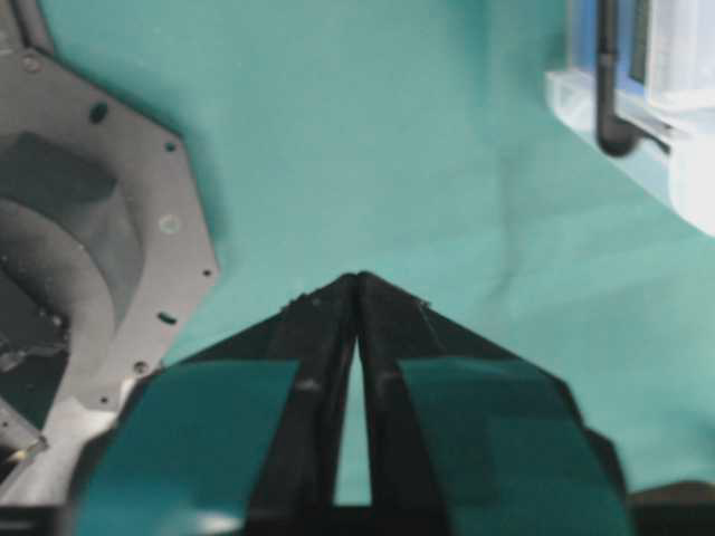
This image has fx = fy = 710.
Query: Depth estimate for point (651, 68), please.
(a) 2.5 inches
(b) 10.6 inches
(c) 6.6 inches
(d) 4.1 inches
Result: (b) 10.6 inches
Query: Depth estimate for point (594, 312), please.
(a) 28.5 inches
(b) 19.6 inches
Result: (b) 19.6 inches
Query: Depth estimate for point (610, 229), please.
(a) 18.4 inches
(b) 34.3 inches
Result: (a) 18.4 inches
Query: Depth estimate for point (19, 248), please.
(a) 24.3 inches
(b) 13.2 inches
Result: (b) 13.2 inches
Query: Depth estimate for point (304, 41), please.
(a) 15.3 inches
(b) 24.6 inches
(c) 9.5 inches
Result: (a) 15.3 inches
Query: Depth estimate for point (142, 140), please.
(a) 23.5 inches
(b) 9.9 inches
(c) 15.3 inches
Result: (c) 15.3 inches
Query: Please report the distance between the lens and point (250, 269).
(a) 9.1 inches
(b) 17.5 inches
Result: (b) 17.5 inches
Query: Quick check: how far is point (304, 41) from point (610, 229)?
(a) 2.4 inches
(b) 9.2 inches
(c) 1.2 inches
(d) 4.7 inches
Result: (b) 9.2 inches
